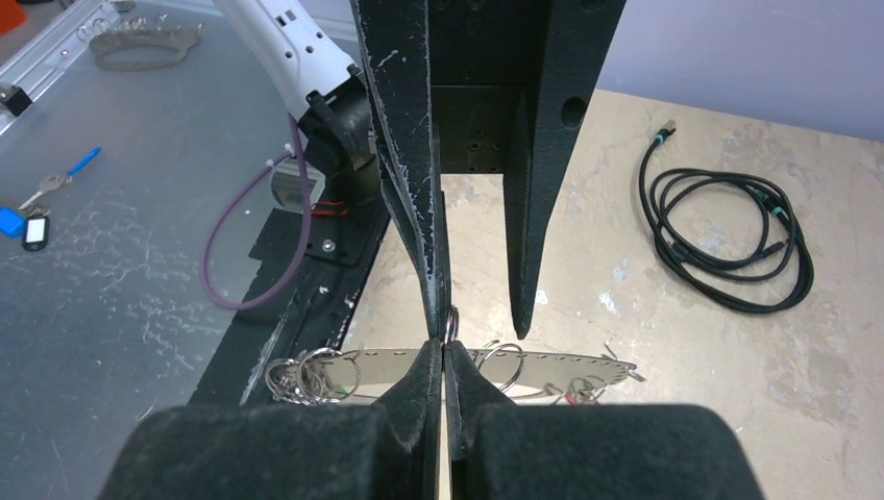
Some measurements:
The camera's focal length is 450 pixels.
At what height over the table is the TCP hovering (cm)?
Approx. 28.4 centimeters.

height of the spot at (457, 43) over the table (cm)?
Approx. 33.7 centimeters.

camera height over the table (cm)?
Approx. 42.6 centimeters.

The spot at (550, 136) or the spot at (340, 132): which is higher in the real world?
The spot at (550, 136).

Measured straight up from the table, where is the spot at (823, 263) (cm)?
Approx. 0.0 centimeters.

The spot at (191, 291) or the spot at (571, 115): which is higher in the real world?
The spot at (571, 115).

